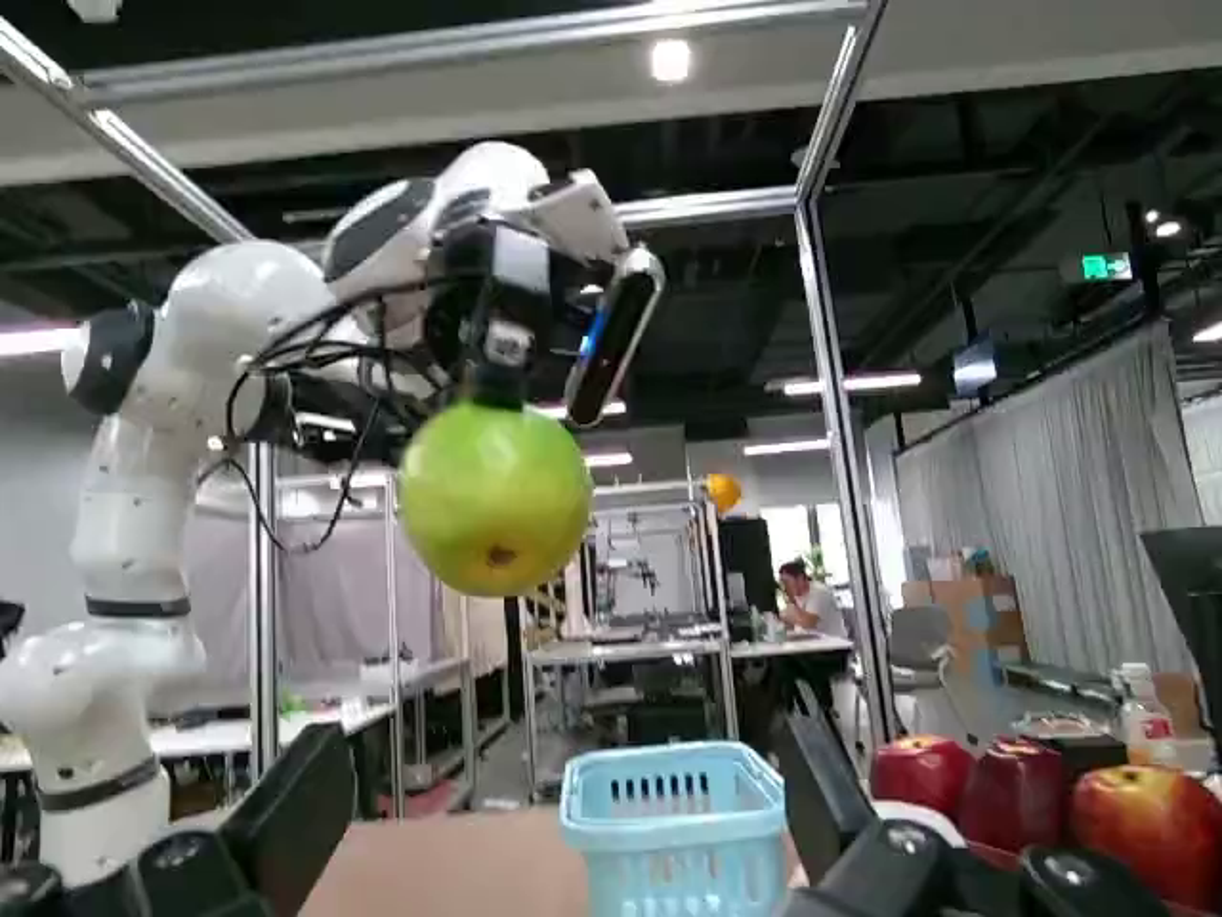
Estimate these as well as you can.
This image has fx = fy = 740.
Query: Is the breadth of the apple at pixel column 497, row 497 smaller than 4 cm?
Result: no
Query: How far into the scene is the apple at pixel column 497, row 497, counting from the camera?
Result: about 32.7 cm
